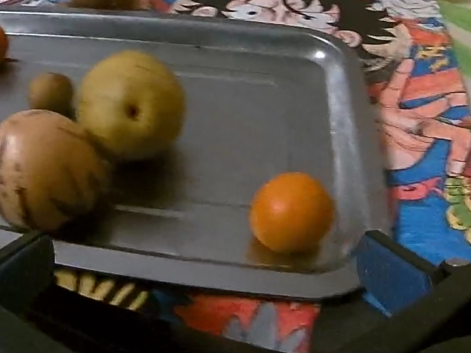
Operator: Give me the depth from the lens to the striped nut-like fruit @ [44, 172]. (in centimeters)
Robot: 18.1cm
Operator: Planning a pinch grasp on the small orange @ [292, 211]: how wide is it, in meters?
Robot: 0.034m
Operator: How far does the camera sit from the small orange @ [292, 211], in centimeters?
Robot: 18.7cm
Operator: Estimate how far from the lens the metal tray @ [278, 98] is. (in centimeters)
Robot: 28.7cm
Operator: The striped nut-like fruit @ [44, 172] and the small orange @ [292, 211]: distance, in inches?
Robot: 4.0in
